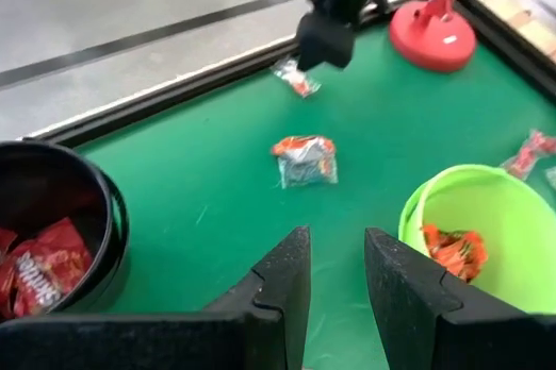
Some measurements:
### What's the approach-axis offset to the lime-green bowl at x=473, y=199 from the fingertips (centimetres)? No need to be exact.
Looks like 24 cm.

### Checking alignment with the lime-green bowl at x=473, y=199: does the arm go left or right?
Right, that's it.

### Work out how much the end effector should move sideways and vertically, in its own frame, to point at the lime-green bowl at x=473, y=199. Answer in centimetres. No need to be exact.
Move 16 cm right and 9 cm down.

